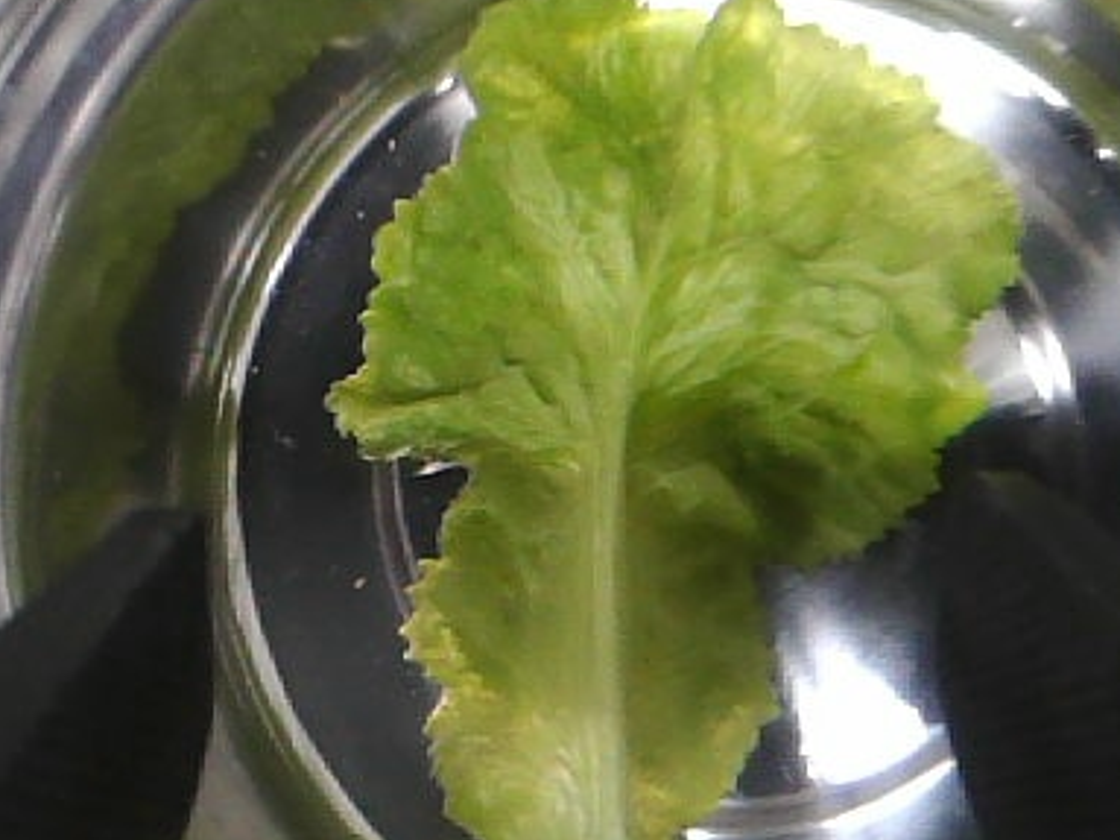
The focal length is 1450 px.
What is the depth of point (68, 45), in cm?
22.5
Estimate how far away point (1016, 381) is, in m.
0.269
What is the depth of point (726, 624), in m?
0.249
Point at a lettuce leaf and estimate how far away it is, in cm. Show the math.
Position in the image: (691, 282)
Edges: (434, 741), (829, 41)
Span in the image = √((829 − 434)² + (741 − 41)²) = 804 px
Actual span ≈ 14.4 cm
Depth = focal length × actual span / span in the image = 1450 × 14.4 / 804 = 26.0 cm
